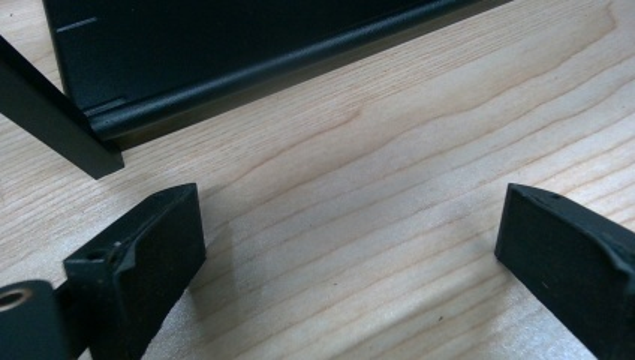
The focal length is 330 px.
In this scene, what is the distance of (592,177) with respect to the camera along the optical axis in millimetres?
155

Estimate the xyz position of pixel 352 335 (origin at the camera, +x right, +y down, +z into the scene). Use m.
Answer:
(0.014, 0.064, 0.134)

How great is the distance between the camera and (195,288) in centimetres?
13.9

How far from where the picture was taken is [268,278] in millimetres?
143

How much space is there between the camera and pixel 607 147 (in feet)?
0.524

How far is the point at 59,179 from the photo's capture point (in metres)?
0.161

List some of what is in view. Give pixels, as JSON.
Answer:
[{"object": "rack leg", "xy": [53, 119]}]

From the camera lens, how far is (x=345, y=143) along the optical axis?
6.47 inches

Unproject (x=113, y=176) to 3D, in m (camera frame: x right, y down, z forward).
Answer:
(-0.102, -0.002, 0.161)

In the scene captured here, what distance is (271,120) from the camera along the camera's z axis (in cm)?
17.0

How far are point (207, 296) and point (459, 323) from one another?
107mm

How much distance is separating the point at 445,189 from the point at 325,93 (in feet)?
0.258

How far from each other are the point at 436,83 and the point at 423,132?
0.032m

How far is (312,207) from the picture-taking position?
153 mm

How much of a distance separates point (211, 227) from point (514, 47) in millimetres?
190
